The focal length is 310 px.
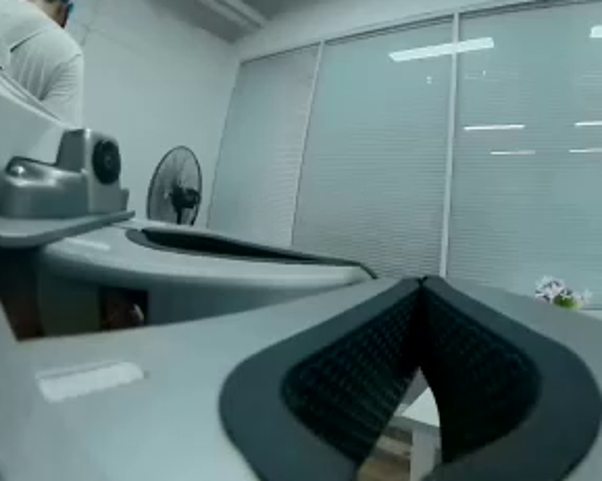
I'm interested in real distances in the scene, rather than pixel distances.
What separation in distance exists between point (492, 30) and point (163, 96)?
8.585ft

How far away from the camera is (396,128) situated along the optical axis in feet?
5.427

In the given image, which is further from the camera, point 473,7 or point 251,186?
point 251,186

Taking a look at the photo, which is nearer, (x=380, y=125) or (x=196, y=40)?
(x=380, y=125)

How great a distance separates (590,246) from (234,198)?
2.491 m

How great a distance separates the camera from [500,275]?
51.67 inches

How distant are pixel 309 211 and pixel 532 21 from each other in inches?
70.37

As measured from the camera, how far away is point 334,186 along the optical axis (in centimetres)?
198.0

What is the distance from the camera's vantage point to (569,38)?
913 mm

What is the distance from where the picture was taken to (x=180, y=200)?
8.768ft

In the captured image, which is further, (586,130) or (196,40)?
(196,40)

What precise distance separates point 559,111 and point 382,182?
1032mm

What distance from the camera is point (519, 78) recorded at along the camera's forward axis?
1.132 meters

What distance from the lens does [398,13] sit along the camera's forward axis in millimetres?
1597

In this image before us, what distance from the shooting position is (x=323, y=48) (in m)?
2.060

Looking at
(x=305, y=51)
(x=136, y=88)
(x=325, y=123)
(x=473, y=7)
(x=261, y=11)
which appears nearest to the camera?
(x=473, y=7)

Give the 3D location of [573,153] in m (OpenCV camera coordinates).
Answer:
(1.182, -0.310, 1.007)

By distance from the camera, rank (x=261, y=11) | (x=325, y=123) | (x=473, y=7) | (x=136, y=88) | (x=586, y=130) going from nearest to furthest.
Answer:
(x=586, y=130), (x=473, y=7), (x=325, y=123), (x=136, y=88), (x=261, y=11)

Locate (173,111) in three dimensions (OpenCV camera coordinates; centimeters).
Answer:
(-114.7, -101.6, 266.8)

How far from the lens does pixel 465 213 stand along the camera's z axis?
1.409 m

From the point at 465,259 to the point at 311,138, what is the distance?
4.220ft

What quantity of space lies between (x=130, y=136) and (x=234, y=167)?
875 millimetres

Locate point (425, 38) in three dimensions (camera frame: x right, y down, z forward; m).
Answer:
(0.678, -1.171, 1.485)
